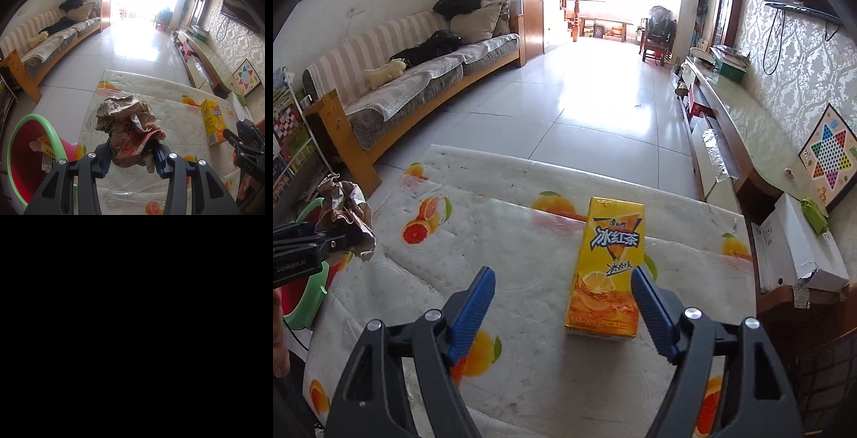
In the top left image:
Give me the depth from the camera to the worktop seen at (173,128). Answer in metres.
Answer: That's 0.222 metres.
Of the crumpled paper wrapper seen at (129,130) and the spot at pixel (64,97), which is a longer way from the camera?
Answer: I'd go with the spot at pixel (64,97).
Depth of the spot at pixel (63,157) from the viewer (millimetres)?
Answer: Maybe 136 millimetres.
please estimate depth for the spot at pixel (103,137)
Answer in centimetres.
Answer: Depth: 19.4 centimetres.
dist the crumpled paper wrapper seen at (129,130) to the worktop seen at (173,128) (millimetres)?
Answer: Straight line: 160 millimetres.
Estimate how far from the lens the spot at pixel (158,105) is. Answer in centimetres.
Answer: Close to 24.9 centimetres.
